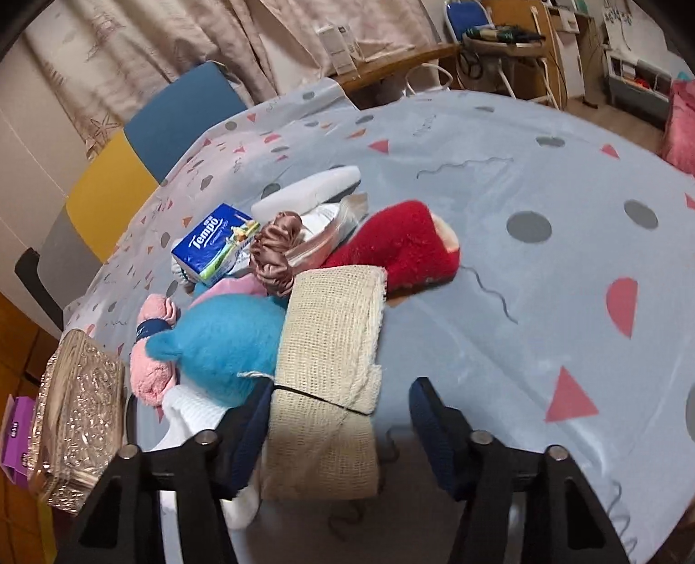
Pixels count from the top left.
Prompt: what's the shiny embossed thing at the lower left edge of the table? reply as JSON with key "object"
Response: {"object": "gold embossed box"}

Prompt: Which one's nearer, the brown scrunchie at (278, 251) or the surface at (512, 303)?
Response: surface at (512, 303)

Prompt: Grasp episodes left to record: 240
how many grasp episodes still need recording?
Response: 240 episodes

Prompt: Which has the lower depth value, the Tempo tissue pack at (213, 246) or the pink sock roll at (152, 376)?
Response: pink sock roll

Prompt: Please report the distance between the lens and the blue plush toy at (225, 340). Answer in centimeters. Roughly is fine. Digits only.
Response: 11

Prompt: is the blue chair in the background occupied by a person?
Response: no, nobody's on it

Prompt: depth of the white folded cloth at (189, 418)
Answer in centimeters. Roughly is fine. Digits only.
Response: 13

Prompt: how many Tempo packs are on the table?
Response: There is one Tempo pack on the table.

